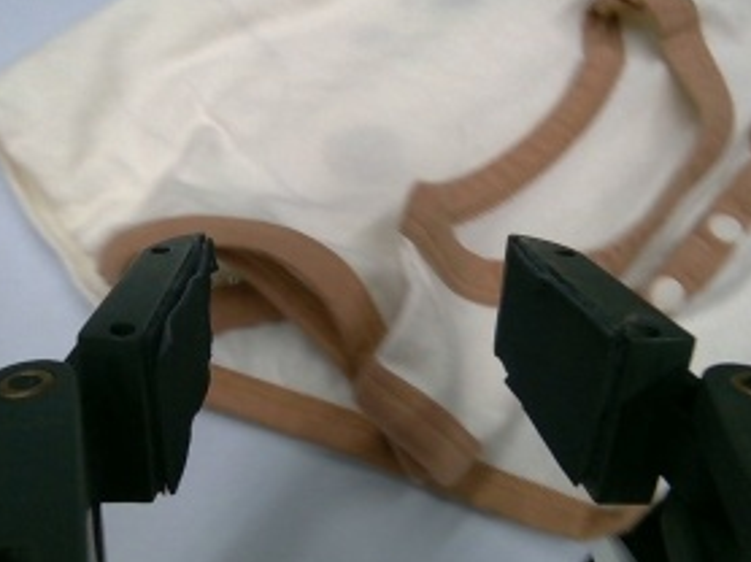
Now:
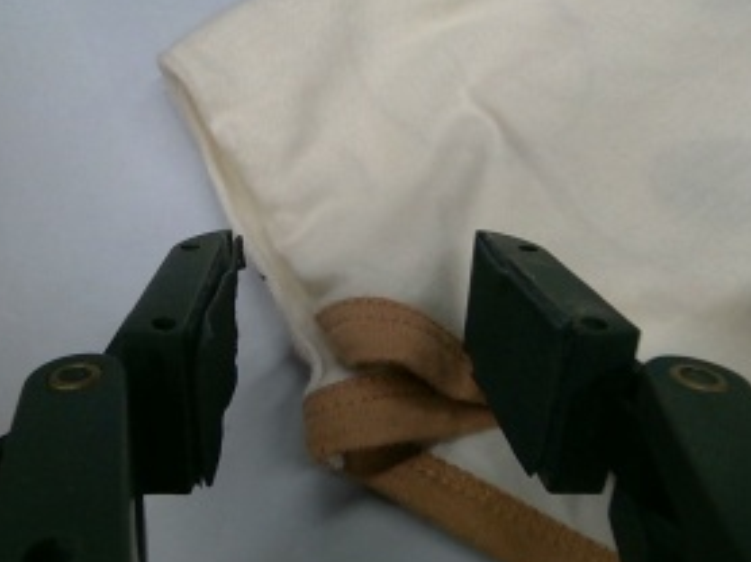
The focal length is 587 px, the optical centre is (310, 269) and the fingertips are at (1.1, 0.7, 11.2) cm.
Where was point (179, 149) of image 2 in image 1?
out of view
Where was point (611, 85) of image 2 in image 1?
[299, 95]
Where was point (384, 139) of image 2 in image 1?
[143, 146]
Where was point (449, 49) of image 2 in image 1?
[188, 79]
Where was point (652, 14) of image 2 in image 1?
[324, 47]
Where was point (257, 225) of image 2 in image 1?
[53, 218]
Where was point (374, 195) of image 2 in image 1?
[139, 187]
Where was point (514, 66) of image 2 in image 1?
[234, 88]
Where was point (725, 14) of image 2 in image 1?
[370, 46]
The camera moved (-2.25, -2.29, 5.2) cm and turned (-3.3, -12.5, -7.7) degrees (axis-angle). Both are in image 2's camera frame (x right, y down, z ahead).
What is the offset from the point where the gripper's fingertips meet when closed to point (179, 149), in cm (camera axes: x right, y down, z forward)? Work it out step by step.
Same point in image 1: out of view, so can't triangulate
Depth ≈ 14.0 cm
Right of the camera = (x - centre x) × depth / focal length = (179 - 310) × 14.0 / 587 = -3.1 cm
Down from the camera = (y - centre y) × depth / focal length = (149 - 269) × 14.0 / 587 = -2.9 cm
Offset = (right, down, depth) - fingertips = (-3.1, -2.9, 14.0) - (1.1, 0.7, 11.2) = (-4.2, -3.6, 2.8) cm
Is that point where the fingertips would close? no
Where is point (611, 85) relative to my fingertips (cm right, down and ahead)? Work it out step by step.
Same point in image 1: (299, 95)
Lens distortion: small
Without the rotation = (299, 95) rotated by (3.3, 12.5, 7.7) degrees = (456, 62)
Shift in x = 456 - 611 = -155 px
Pixels from centre = 456 - 310 = 146 px
Depth = (focal length × move right - pixels from centre × move ahead) / shift = (587 × (-2.25) - 146 × 5.2) / (-155) = (-1320.75 - 759.2) / (-155) = -2079.95 / (-155) = 13.4 cm
Right of the camera = (x - centre x) × depth / focal length = (611 - 310) × 13.4 / 587 = 6.9 cm
Down from the camera = (y - centre y) × depth / focal length = (85 - 269) × 13.4 / 587 = -4.2 cm
Offset = (right, down, depth) - fingertips = (6.9, -4.2, 13.4) - (1.1, 0.7, 11.2) = (5.8, -4.9, 2.2) cm
Is that point where the fingertips would close? no
